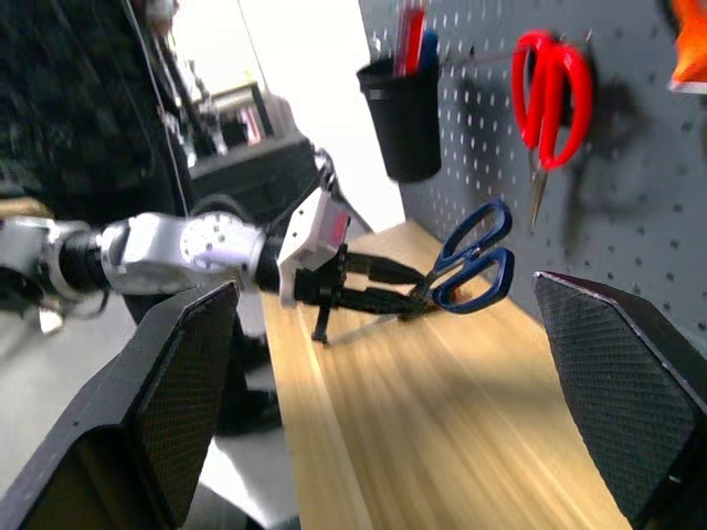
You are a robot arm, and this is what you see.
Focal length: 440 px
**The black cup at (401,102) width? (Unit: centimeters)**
6.1

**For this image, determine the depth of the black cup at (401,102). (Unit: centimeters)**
39.8

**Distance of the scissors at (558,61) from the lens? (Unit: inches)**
10.2

